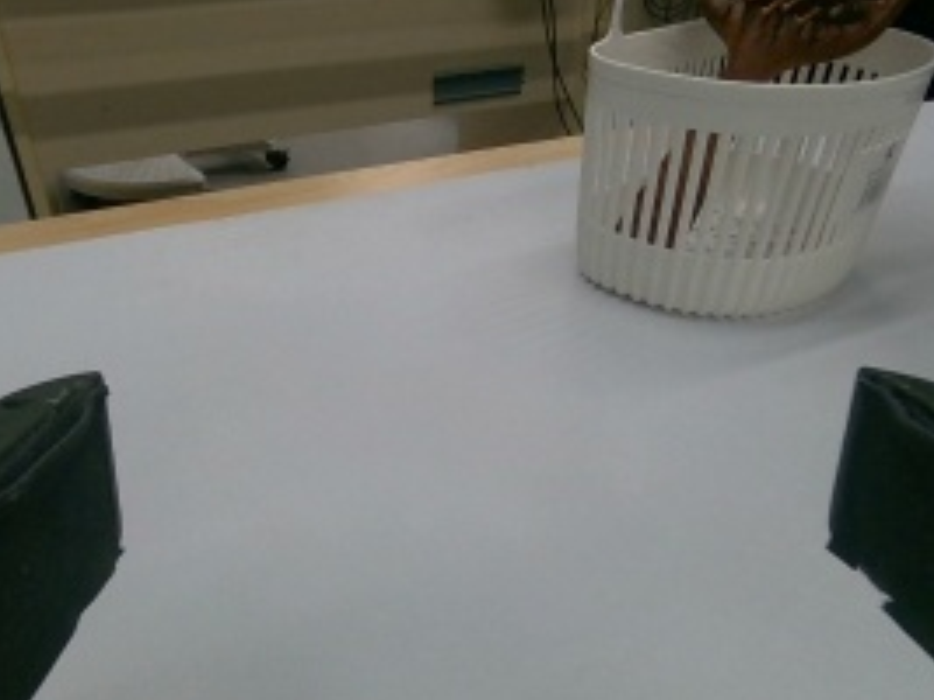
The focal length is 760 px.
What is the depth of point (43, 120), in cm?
130.3
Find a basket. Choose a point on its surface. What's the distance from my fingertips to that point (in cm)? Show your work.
Where the fingertips would meet: at (457, 404), depth ≈ 11.4 cm
Basket: at (732, 169), depth ≈ 28.5 cm
Forward = object depth − fingertip depth = 28.5 − 11.4 = 17.1 cm
Right of the fingertips ≈ 11.8 cm
Down from the fingertips ≈ -7.7 cm
Straight-line distance = √(forward² + right² + down²) = √(17.1² + 11.8² + (-7.7)²) = 22.2 cm
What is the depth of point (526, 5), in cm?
153.3
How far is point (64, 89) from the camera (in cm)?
129.0
